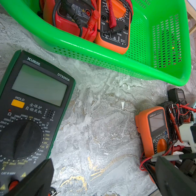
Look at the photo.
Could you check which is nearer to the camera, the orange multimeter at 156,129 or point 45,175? point 45,175
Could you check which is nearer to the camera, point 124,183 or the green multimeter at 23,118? the green multimeter at 23,118
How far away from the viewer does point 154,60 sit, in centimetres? 32.0 centimetres
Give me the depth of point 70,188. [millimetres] 187 millimetres
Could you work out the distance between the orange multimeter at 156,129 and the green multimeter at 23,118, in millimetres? 265 millimetres
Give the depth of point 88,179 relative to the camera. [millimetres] 204 millimetres
